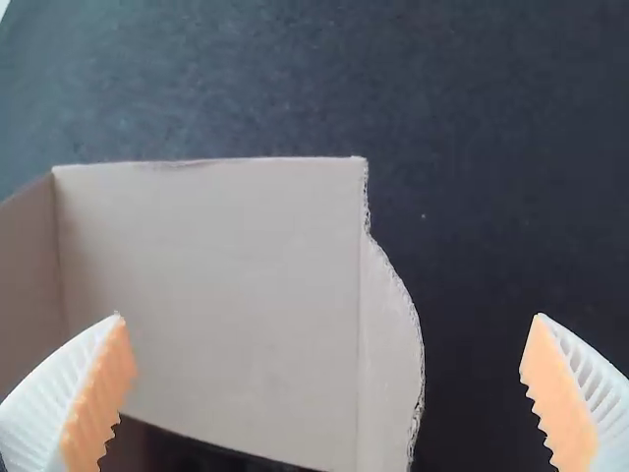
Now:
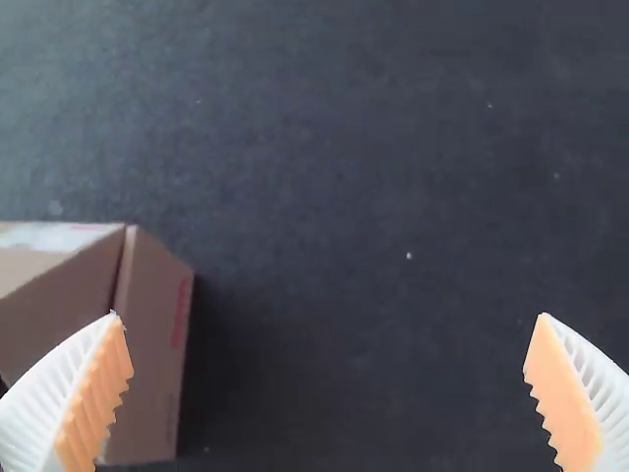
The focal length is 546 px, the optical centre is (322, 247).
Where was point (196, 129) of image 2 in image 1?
[423, 256]
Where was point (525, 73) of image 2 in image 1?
out of view
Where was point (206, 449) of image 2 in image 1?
out of view
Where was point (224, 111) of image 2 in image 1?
[461, 235]
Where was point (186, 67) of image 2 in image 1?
[400, 152]
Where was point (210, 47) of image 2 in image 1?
[432, 125]
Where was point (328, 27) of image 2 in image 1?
[584, 119]
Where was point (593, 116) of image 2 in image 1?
out of view
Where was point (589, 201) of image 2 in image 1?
out of view
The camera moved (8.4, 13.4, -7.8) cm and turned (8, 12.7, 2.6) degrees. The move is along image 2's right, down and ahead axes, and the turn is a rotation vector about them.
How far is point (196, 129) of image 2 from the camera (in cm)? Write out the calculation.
Match in image 1: (423, 256)
Lens distortion: too large to triangulate
Depth ≈ 38.4 cm
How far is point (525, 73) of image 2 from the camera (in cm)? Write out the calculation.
Match in image 1: out of view, so can't triangulate
Depth ≈ 36.0 cm
